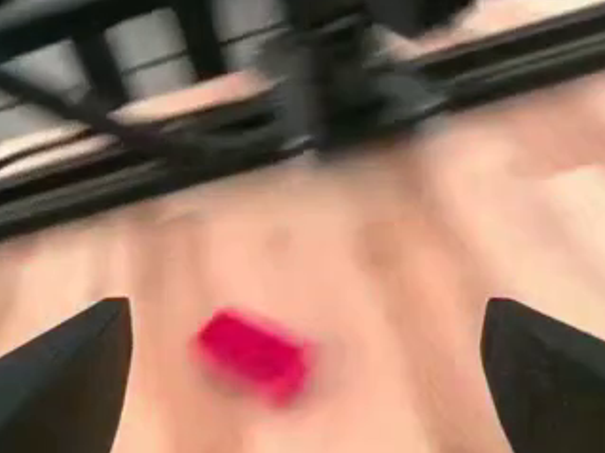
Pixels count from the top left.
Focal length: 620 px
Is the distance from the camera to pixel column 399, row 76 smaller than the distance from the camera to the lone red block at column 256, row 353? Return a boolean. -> false
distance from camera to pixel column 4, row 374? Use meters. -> I'd estimate 0.071 m.
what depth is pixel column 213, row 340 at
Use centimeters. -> 35.5 cm or so.
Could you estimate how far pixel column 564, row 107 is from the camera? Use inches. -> 19.4 in.
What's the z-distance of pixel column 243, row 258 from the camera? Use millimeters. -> 432 mm from the camera.
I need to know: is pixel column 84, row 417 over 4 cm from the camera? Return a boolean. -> true
